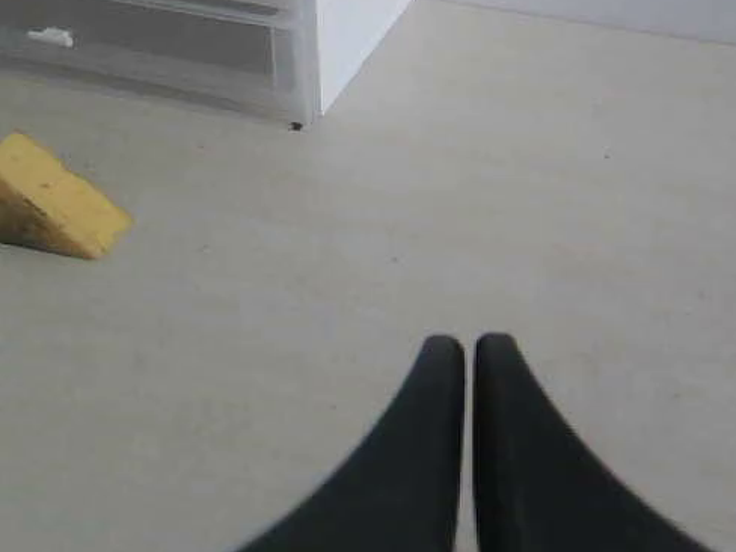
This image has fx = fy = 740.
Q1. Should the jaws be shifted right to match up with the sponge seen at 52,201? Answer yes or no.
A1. No

